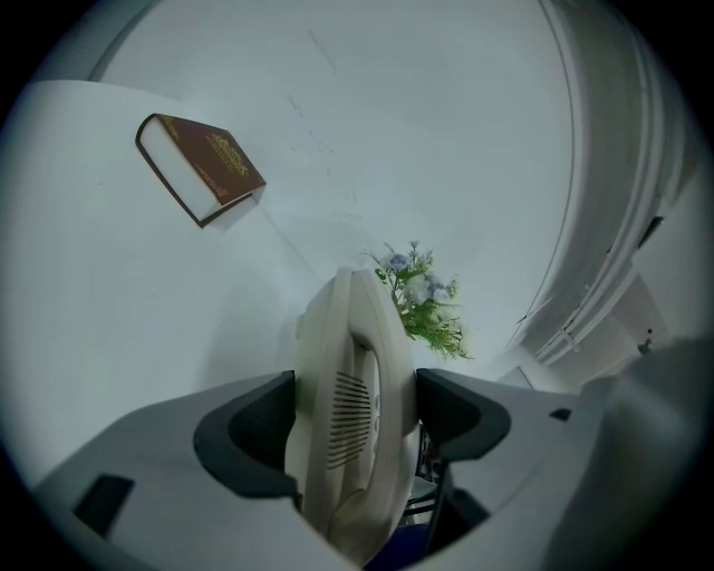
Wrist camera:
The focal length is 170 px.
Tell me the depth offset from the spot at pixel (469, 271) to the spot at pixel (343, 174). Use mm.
-295 millimeters.
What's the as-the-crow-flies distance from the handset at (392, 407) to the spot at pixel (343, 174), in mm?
425 millimeters.
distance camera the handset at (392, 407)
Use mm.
82 millimeters.
